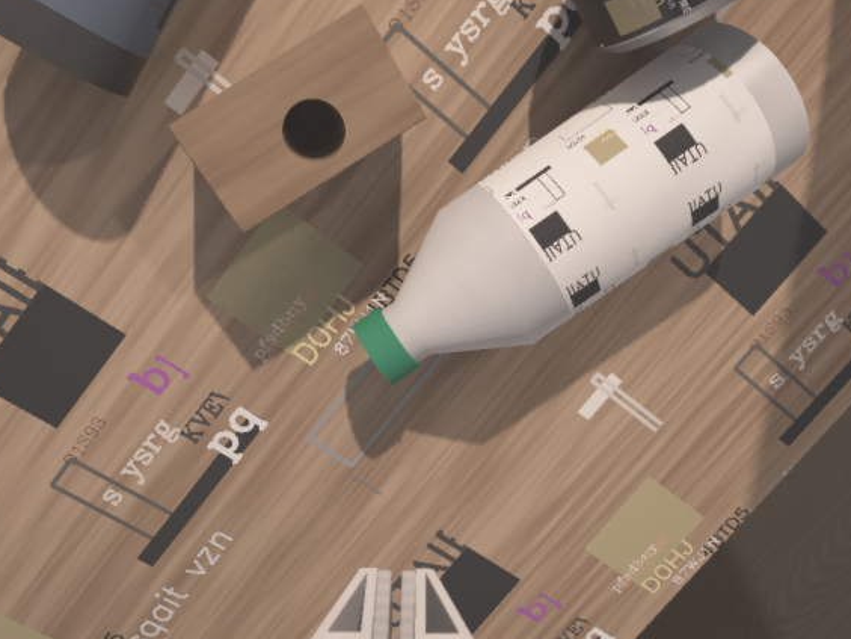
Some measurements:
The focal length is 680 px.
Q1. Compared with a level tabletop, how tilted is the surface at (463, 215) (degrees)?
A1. 67°

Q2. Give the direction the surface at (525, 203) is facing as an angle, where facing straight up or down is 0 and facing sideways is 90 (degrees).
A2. 45°

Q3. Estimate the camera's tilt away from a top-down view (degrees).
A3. 21°

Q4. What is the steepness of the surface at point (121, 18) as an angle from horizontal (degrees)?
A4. 46°

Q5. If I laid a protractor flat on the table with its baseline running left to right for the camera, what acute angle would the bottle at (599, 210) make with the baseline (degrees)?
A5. 33°

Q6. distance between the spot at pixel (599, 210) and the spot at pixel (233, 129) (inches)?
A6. 5.1 in

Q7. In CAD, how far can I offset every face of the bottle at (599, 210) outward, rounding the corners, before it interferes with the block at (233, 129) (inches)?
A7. 1.4 in

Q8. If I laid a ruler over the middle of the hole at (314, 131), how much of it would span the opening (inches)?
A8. 0.8 in

